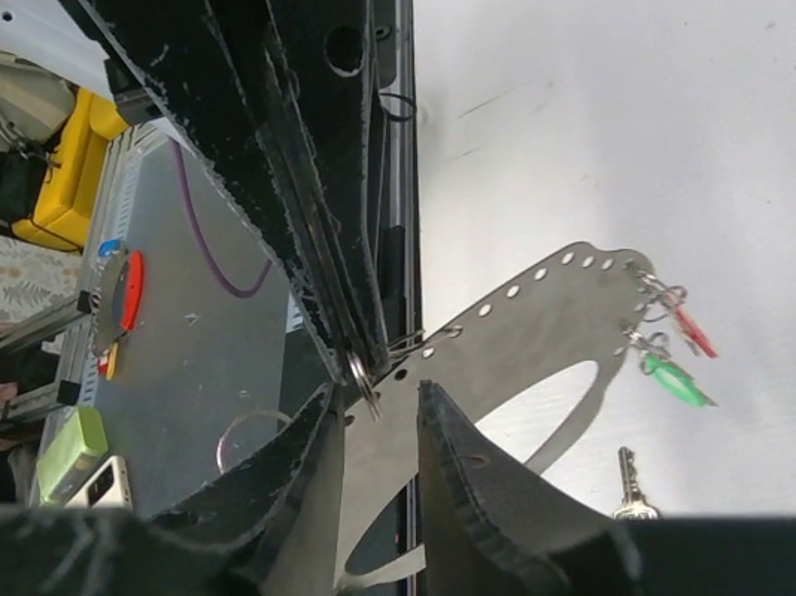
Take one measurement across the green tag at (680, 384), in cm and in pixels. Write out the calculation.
Physical size ≈ 4.2 cm
Opposite edges: (645, 354), (705, 406)
Apparent size = √((705 − 645)² + (406 − 354)²) = 79 px
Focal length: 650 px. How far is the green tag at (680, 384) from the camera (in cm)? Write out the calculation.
Depth = focal length × physical size ÷ apparent size = 650 × 4.2 ÷ 79 = 34.6 cm
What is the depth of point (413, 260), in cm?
51.5
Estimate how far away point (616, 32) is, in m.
0.460
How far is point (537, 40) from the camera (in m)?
0.508
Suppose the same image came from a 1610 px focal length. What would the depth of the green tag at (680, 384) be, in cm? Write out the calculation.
Depth = focal length × physical size ÷ apparent size = 1610 × 4.2 ÷ 79 = 85.6 cm
